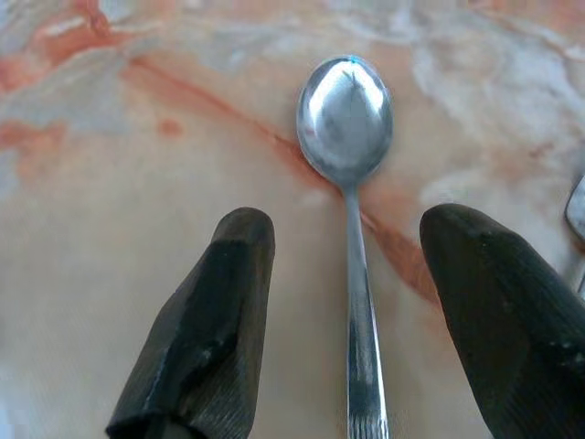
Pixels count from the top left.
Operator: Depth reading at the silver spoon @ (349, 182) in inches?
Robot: About 6.0in
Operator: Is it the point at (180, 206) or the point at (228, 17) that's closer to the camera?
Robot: The point at (180, 206)
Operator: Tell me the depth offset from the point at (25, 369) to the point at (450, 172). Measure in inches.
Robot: About 1.2in
